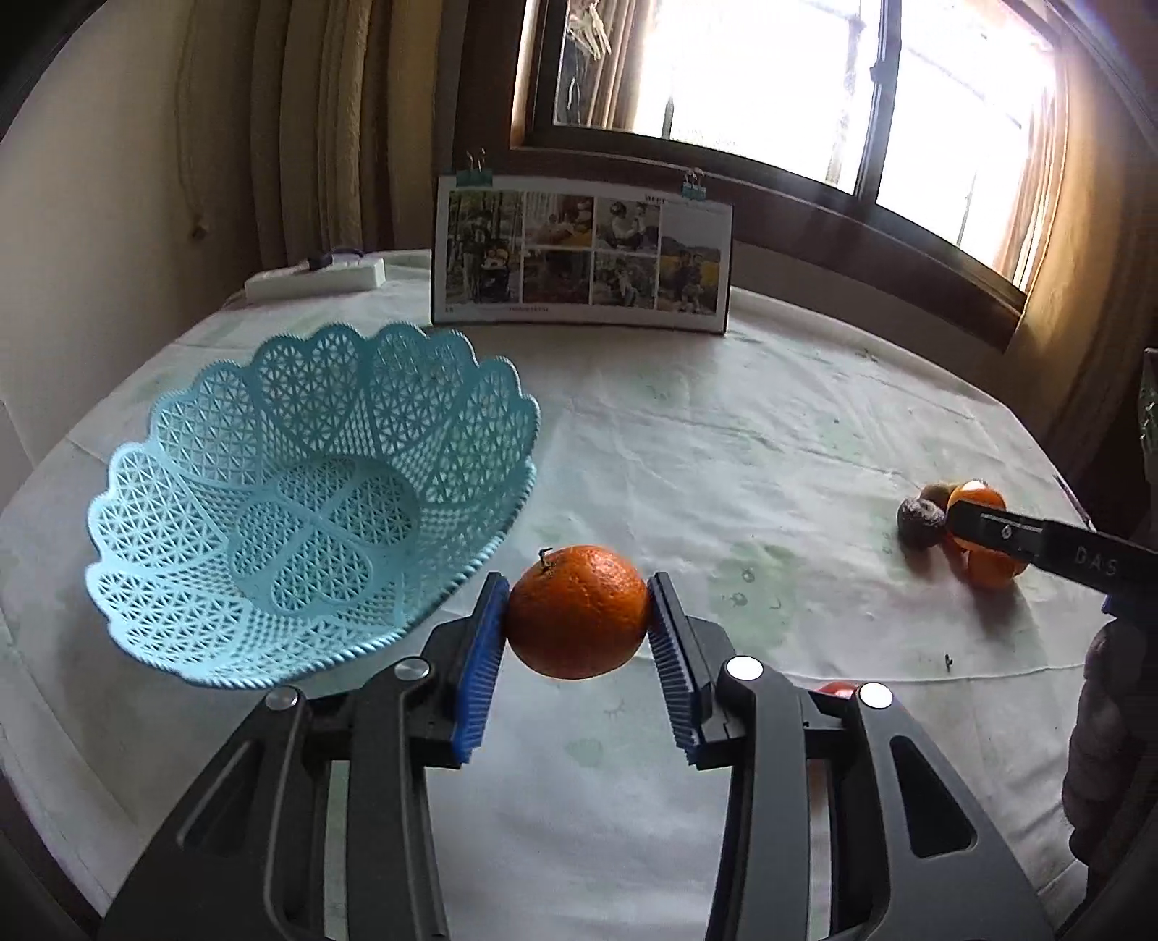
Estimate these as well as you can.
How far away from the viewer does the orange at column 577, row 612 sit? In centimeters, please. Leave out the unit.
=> 9.9
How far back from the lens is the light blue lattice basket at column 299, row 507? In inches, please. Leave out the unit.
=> 7.6
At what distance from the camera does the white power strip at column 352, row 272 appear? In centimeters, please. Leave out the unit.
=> 43.2
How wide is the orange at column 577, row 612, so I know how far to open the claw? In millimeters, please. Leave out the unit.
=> 35
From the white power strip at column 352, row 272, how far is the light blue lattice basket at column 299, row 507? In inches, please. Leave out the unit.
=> 14.4
